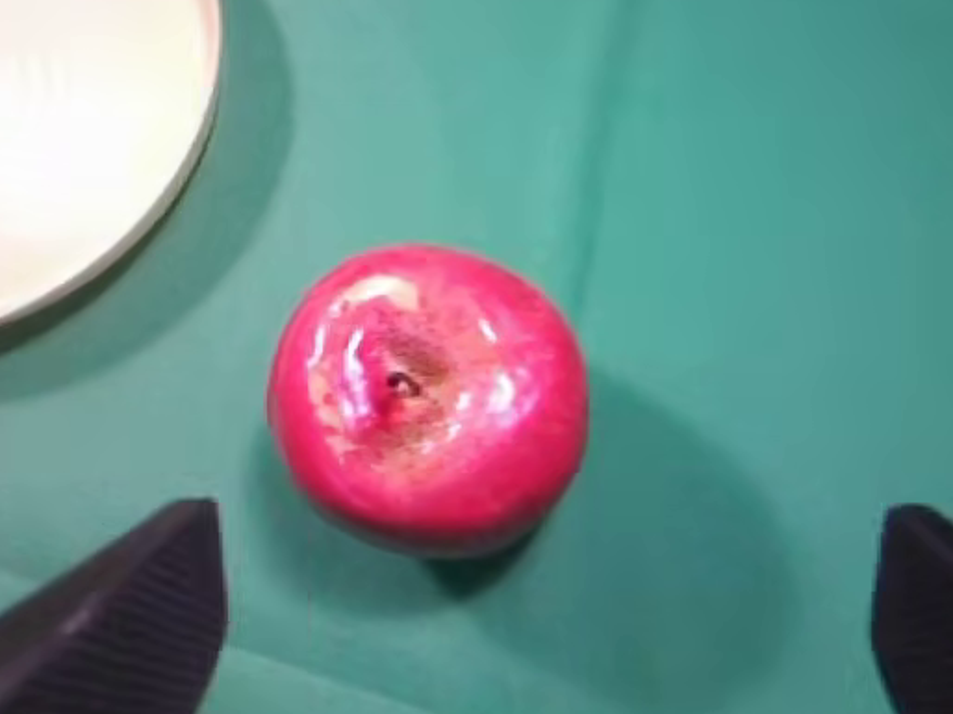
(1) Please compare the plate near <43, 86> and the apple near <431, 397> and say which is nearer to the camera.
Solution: The apple is the nearer one.
